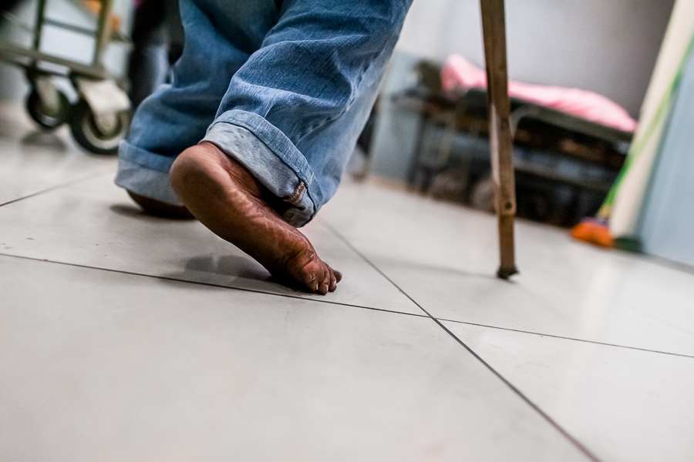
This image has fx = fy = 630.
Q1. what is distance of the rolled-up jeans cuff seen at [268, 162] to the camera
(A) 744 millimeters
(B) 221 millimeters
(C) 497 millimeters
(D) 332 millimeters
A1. (A) 744 millimeters

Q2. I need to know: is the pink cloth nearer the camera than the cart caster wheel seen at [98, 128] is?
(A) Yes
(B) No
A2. (B) No

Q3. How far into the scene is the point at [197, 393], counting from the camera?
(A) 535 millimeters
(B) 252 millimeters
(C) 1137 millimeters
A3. (A) 535 millimeters

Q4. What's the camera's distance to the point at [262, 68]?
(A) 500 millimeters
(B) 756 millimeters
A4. (B) 756 millimeters

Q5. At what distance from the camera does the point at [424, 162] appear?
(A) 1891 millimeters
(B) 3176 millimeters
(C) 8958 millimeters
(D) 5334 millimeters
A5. (B) 3176 millimeters

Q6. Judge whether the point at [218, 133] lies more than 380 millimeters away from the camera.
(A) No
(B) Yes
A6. (B) Yes

